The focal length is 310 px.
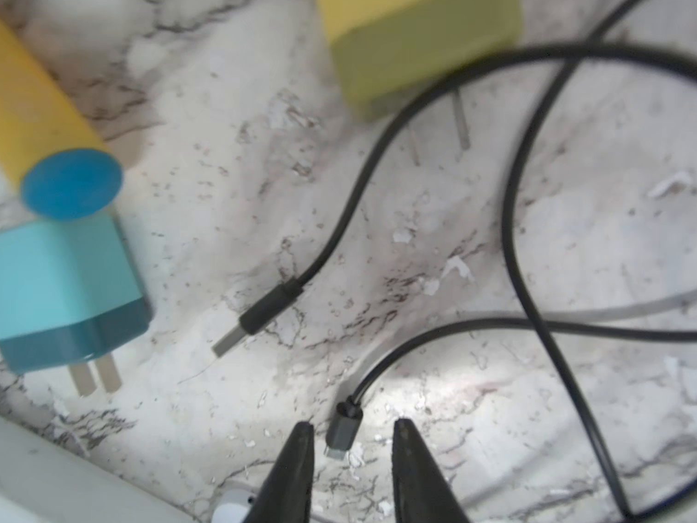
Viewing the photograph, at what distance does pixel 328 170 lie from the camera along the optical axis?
102mm

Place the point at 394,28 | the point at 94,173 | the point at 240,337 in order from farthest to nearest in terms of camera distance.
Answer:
the point at 240,337 → the point at 94,173 → the point at 394,28

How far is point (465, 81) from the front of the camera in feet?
0.265

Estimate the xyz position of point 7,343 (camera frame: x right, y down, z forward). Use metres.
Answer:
(-0.115, 0.026, 0.102)

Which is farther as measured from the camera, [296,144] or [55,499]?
[55,499]

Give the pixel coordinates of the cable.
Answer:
(509, 229)

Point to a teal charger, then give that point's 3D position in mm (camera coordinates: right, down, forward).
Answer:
(54,287), at (-92, 8, 95)

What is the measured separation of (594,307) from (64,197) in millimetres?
163

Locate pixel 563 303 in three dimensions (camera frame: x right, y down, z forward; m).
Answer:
(0.069, 0.013, 0.100)

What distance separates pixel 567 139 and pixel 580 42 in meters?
0.023

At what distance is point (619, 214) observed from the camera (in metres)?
0.092

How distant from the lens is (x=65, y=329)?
0.098 m

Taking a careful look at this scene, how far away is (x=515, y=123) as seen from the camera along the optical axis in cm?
9.1

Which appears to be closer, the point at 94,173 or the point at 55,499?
the point at 94,173

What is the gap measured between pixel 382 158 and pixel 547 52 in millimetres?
50

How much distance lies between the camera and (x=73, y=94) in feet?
0.357

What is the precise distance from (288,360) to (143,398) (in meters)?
0.071

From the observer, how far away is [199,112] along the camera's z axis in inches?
4.09

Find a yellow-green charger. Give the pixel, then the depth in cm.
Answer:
(417, 43), 6.9 cm

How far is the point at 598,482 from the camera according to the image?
0.363ft
